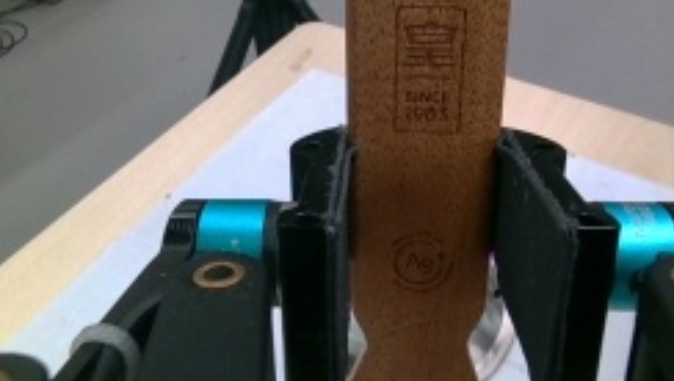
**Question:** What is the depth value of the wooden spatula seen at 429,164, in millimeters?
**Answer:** 92 millimeters

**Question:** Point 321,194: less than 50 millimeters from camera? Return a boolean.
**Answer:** false

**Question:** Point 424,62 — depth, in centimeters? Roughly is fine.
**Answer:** 9 centimeters

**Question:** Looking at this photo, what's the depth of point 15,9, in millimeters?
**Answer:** 1940 millimeters

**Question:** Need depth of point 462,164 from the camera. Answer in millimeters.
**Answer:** 92 millimeters

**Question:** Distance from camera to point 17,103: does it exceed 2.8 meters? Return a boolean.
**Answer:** false

